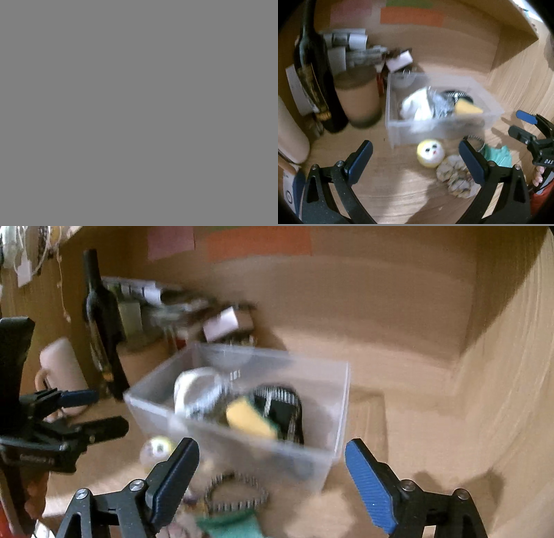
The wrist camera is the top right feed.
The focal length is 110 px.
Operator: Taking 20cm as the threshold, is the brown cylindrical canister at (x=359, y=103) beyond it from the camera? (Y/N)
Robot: N
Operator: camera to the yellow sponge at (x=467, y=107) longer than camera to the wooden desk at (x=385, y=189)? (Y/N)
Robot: Y
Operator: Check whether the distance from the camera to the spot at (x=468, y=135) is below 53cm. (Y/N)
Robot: Y
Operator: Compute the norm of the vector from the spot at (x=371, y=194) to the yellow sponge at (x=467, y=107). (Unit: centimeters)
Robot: 23.8
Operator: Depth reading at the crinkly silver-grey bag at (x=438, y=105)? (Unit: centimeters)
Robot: 20.4
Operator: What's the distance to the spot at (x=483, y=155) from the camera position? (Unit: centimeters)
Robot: 16.6
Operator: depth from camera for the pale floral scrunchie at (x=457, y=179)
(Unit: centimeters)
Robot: 13.5
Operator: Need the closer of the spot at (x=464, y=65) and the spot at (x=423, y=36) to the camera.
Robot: spot at (x=423, y=36)
